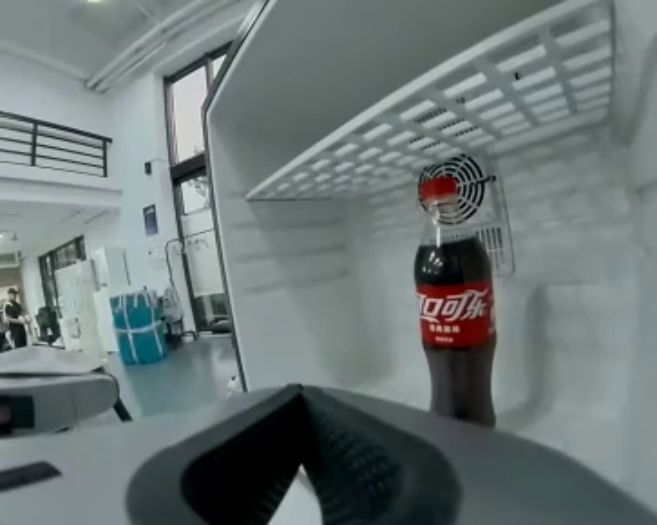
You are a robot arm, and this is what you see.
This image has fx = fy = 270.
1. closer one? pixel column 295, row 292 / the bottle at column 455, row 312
bottle at column 455, row 312
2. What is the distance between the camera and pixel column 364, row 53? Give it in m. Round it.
0.21
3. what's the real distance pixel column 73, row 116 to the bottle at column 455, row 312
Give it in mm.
5128
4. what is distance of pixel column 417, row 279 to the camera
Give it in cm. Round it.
22
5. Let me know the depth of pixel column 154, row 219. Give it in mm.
3558
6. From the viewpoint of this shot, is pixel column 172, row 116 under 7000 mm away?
Yes.
